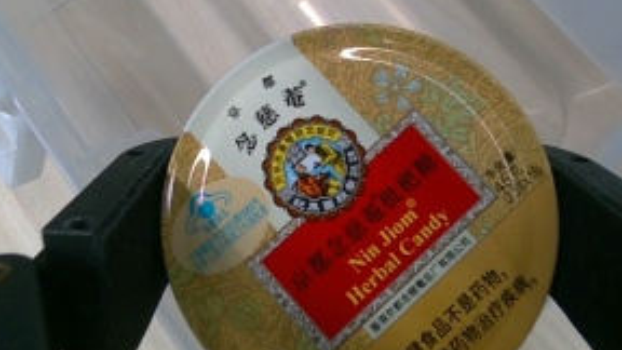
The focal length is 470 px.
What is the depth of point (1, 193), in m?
0.22
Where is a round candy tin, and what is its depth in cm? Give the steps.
Location: (361, 217)
Opposite edges: (167, 206), (556, 206)
Apparent span = 556 - 167 = 389 px
Actual span ≈ 5.9 cm
Depth = focal length × actual span / apparent span = 470 × 5.9 / 389 = 7.1 cm
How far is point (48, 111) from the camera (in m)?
0.13
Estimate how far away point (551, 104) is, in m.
0.23
